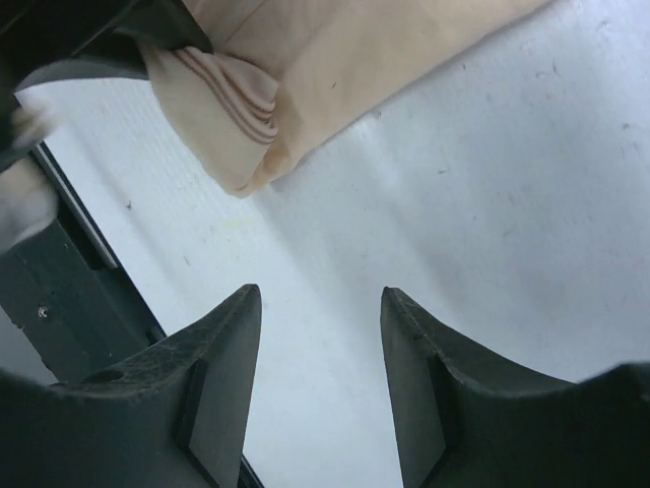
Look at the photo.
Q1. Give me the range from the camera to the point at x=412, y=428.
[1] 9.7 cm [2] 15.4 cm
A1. 1

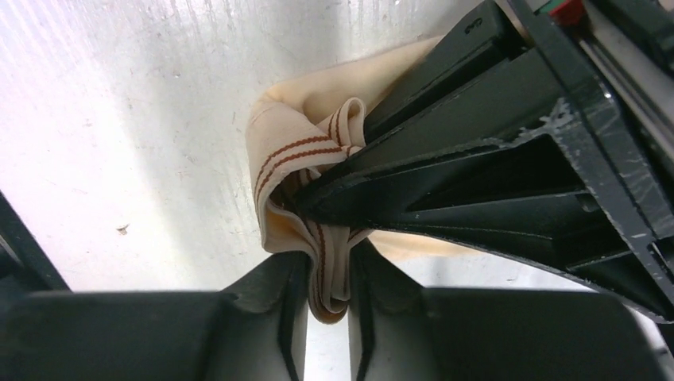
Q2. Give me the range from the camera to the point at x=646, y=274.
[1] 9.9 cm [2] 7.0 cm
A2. 1

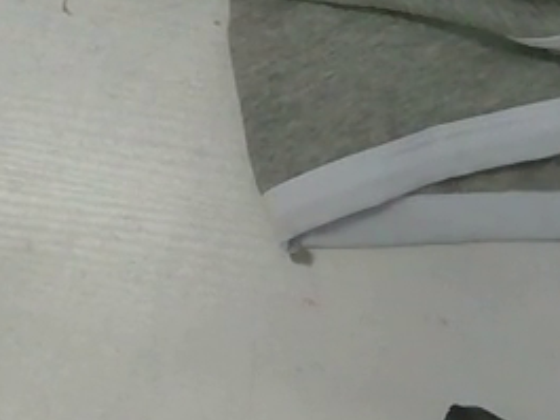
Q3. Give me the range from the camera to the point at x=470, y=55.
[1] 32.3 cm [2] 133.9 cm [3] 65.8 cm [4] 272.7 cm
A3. 1

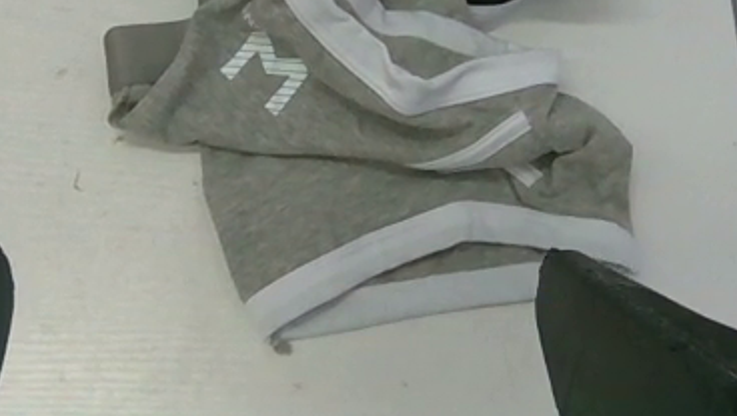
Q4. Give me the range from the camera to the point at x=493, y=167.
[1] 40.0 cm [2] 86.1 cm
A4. 1

